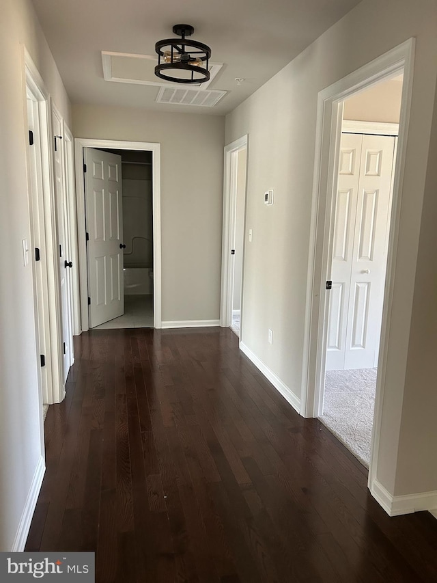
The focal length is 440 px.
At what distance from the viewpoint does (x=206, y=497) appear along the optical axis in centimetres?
215

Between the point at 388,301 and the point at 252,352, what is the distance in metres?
2.24

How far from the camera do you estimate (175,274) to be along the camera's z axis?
5.16m

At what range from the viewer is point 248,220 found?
13.9 feet

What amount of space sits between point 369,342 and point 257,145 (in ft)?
6.69

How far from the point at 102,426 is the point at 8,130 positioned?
186cm

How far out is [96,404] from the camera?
10.3 feet

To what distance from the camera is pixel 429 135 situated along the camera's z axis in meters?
1.77

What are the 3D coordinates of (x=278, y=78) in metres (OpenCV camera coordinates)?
(0.47, -1.64, 3.37)

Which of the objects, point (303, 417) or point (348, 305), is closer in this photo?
point (303, 417)

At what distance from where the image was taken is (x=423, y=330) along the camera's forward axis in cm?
191

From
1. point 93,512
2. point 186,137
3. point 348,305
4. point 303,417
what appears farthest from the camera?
point 186,137

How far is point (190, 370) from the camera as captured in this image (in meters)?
3.86

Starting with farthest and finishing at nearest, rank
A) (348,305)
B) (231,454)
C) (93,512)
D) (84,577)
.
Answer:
(348,305)
(231,454)
(93,512)
(84,577)

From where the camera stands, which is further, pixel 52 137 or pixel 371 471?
pixel 52 137

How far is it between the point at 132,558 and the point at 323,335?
1.77 m

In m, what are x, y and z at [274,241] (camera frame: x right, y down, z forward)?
(0.46, -0.41, 3.59)

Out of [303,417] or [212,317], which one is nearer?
[303,417]

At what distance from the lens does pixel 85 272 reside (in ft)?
16.1

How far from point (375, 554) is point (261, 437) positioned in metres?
1.01

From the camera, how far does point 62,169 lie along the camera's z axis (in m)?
3.70

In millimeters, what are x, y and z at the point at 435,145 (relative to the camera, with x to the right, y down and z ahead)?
(879, -593, 1766)

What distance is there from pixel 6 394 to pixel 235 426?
162 cm
